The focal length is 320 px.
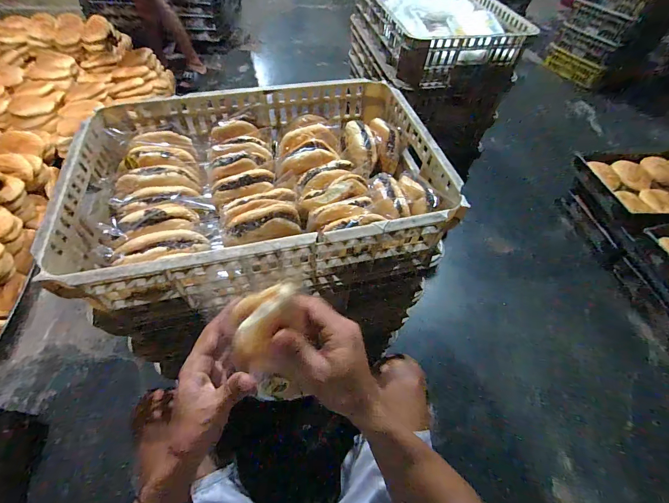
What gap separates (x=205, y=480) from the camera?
459 mm

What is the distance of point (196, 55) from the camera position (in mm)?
2172

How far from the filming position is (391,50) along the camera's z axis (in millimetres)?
997

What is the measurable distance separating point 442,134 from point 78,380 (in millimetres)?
1442

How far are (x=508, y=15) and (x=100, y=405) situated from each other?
1.758 metres

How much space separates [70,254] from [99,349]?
733mm

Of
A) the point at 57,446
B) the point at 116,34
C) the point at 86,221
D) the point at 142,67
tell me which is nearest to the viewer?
the point at 86,221

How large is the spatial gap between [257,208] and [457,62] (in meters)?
0.798

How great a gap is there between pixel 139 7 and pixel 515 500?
117.59 inches

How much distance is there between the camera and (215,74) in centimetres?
221.6

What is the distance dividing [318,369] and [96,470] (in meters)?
0.981

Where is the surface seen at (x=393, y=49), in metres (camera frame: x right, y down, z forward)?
(0.184, -0.625, 0.982)

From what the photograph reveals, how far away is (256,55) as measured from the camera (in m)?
2.278

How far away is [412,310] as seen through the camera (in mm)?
1290

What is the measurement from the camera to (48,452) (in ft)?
2.653

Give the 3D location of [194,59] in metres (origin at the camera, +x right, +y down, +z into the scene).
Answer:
(-0.965, -1.320, 2.174)

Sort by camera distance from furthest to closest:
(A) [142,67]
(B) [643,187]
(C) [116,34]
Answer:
(C) [116,34]
(A) [142,67]
(B) [643,187]

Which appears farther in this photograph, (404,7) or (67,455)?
(404,7)

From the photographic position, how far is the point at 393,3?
3.505ft

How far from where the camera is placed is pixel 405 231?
0.484 meters

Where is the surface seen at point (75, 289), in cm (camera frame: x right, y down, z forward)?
(-33.1, 4.9, 40.4)

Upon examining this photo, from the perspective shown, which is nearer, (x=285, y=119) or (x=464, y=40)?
(x=285, y=119)

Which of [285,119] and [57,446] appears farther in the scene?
[57,446]
